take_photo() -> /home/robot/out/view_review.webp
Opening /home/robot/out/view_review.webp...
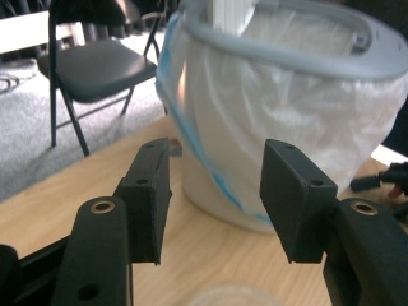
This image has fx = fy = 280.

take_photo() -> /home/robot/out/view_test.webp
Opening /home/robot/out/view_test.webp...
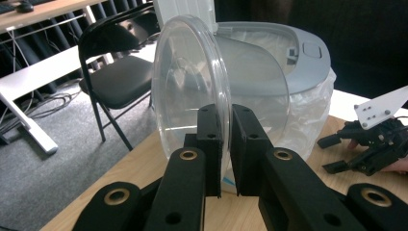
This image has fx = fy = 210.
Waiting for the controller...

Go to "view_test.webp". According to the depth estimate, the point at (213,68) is 9.9 cm from the camera.
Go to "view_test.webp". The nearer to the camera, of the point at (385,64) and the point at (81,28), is the point at (385,64).
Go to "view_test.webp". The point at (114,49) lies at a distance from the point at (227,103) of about 84.9 cm.
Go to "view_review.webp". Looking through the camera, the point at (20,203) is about 37.3 cm away.
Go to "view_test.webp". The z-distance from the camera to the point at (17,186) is 115.4 cm.
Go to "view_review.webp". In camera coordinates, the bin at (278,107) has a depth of 22.7 cm.
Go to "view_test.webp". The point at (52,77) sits 150.2 cm from the camera.
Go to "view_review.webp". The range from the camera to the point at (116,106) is 156.4 cm.
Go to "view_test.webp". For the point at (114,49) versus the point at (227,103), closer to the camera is the point at (227,103).
